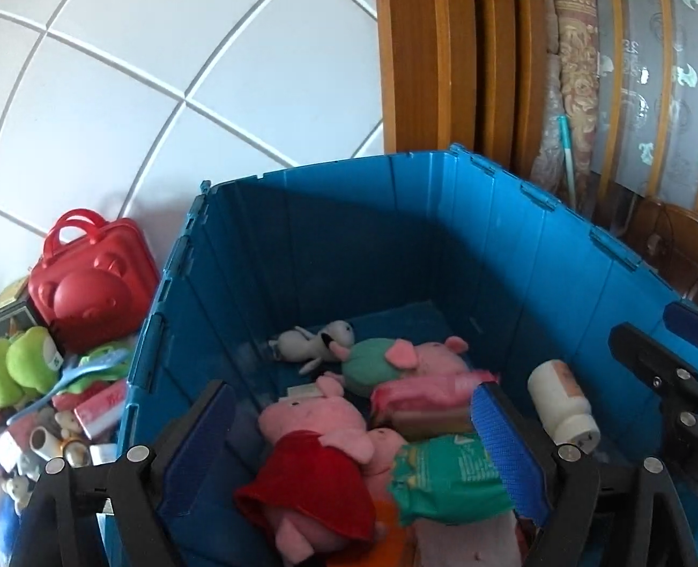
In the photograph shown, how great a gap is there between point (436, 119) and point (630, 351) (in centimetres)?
72.5

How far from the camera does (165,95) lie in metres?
0.532

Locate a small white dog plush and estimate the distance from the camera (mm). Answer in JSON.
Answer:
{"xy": [318, 342], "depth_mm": 528}

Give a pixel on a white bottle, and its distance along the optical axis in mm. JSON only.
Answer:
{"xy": [564, 402], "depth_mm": 248}

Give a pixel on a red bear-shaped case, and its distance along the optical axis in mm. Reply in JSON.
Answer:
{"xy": [93, 290], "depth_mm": 508}

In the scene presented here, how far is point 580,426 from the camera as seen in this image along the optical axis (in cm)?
21.5

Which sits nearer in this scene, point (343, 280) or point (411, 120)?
point (343, 280)

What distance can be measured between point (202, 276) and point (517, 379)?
1.329ft

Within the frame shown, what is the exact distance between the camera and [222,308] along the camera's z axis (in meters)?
0.331

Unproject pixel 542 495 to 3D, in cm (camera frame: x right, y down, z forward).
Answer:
(4.6, 5.0, 5.6)

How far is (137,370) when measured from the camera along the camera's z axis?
0.519ft

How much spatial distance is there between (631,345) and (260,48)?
0.765 metres

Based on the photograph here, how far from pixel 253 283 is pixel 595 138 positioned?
1273 millimetres

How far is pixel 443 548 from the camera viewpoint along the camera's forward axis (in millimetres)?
186

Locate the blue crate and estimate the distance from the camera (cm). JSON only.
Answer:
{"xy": [468, 226], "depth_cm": 47.4}

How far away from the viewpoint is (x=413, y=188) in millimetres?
517

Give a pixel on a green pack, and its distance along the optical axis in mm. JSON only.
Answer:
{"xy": [446, 478], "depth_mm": 218}

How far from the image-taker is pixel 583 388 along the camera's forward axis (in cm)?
27.4

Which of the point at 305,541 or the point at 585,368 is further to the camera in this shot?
the point at 585,368

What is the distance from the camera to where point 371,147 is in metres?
0.790

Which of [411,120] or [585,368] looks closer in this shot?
[585,368]

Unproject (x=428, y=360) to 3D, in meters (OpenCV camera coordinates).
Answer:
(0.100, 0.098, 0.405)

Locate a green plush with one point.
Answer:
(21,366)
